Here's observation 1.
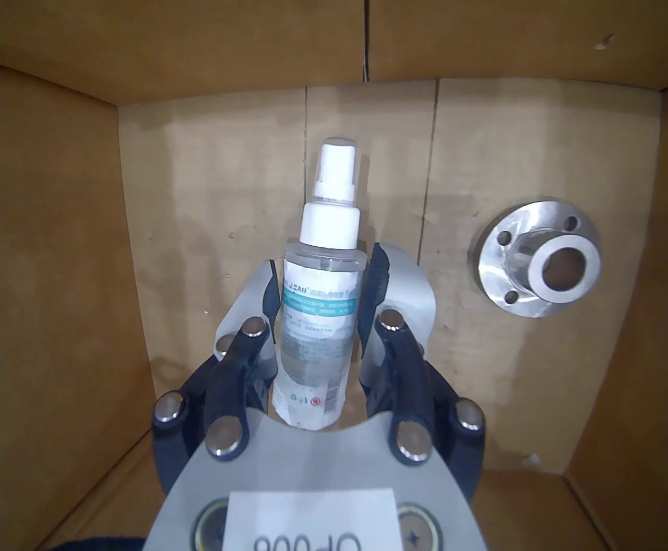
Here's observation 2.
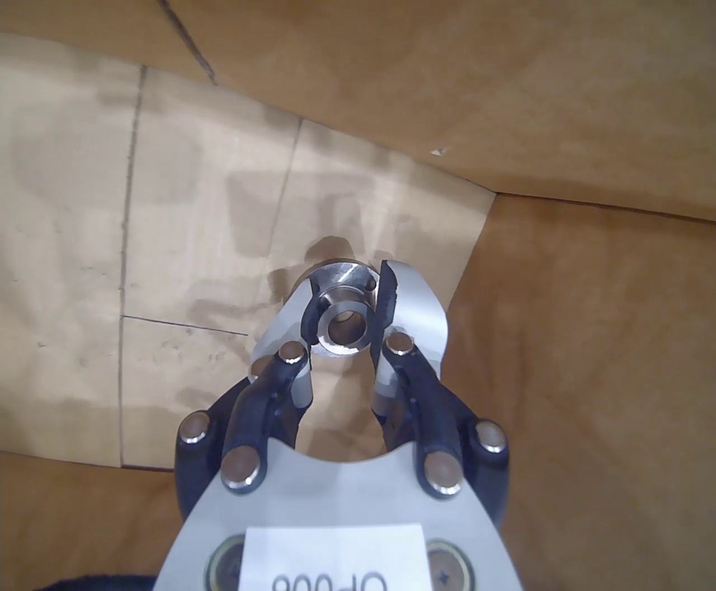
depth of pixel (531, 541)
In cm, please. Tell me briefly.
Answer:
The camera sees pixel (531, 541) at a depth of 9.3cm.
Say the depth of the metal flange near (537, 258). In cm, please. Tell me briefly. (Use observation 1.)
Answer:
From where the picture was taken, the metal flange near (537, 258) is about 10.0cm away.
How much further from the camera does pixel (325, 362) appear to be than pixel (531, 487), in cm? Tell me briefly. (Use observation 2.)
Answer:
Measured from the camera, pixel (325, 362) sits behind pixel (531, 487) by 6.1cm.
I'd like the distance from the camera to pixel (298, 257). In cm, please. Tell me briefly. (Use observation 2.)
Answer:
From where the picture was taken, pixel (298, 257) is about 13.4cm away.
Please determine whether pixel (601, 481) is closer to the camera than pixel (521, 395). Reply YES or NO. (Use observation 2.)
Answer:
YES.
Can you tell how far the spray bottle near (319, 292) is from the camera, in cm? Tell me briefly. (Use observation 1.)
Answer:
In camera coordinates, the spray bottle near (319, 292) has a depth of 10.5cm.
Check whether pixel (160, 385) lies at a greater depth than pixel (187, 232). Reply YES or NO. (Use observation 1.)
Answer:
YES.
